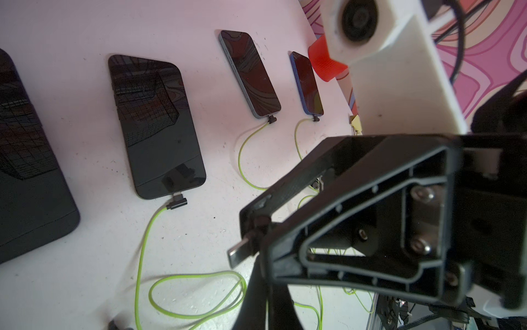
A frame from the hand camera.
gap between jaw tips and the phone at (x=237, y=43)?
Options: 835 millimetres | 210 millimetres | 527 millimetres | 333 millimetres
333 millimetres
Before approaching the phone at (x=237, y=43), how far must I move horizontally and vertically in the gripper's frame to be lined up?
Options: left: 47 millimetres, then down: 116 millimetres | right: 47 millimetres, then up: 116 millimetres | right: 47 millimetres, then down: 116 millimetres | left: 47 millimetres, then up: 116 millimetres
left: 47 millimetres, then up: 116 millimetres
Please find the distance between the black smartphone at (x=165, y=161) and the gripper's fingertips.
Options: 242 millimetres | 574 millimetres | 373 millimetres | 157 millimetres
157 millimetres
